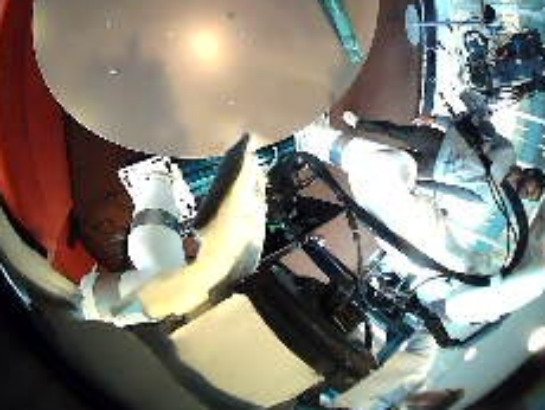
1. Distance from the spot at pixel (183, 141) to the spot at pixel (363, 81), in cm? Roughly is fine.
174 cm
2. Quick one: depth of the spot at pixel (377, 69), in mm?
1272 mm
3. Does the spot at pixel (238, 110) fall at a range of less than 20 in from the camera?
yep
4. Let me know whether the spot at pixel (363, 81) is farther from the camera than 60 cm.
yep
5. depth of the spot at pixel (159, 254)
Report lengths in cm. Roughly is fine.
24 cm
